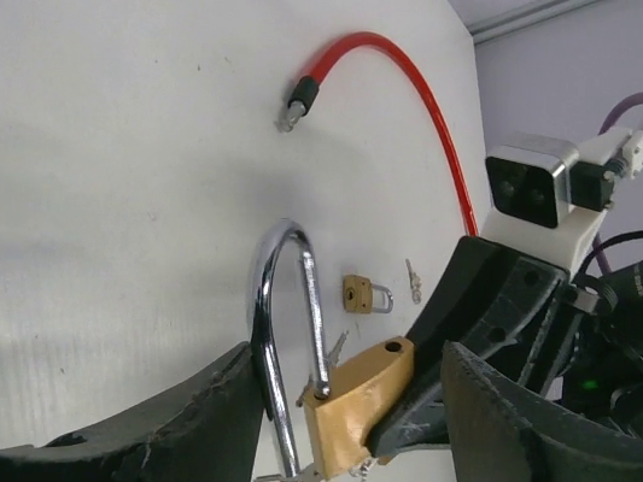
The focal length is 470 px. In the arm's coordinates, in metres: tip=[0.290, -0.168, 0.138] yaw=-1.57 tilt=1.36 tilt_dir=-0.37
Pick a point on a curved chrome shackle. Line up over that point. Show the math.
Curved chrome shackle: at (262, 342)
Going straight down, the gripper lands at: (120, 369)
Offset right in the picture ≈ -0.025 m (as if seen from straight overhead; perspective puts the point's pixel right of the landing spot)
Offset up in the picture ≈ 0.000 m
Picture right, in the arm's axes = (cos(yaw), sin(yaw)) = (cos(-1.57), sin(-1.57)) = (0.001, -1.000)
Picture up, in the arm's axes = (-sin(yaw), cos(yaw)) = (1.000, 0.001)
Move = offset right * picture right + offset up * picture up = -0.025 * (0.001, -1.000) + 0.000 * (1.000, 0.001) = (0.000, 0.025) m
Goal = tip + move = (0.290, -0.168) + (0.000, 0.025) = (0.290, -0.143) m
Length of the move = sqrt(0.000^2 + 0.025^2) = 0.025 m
Lined up already (within 0.02 m)? 0.025 >= 0.02, so no
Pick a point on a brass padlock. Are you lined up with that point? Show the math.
Brass padlock: at (367, 384)
Going straight down, the gripper lands at: (120, 369)
Offset right in the picture ≈ 0.046 m
Offset up in the picture ≈ -0.006 m
Picture right, in the arm's axes = (cos(yaw), sin(yaw)) = (cos(-1.57), sin(-1.57)) = (0.001, -1.000)
Picture up, in the arm's axes = (-sin(yaw), cos(yaw)) = (1.000, 0.001)
Move = offset right * picture right + offset up * picture up = 0.046 * (0.001, -1.000) + (-0.006) * (1.000, 0.001) = (-0.006, -0.046) m
Goal = tip + move = (0.290, -0.168) + (-0.006, -0.046) = (0.284, -0.214) m
Length of the move = sqrt((-0.006)^2 + (-0.046)^2) = 0.046 m
Lined up (within 0.02 m)? 0.046 >= 0.02, so no
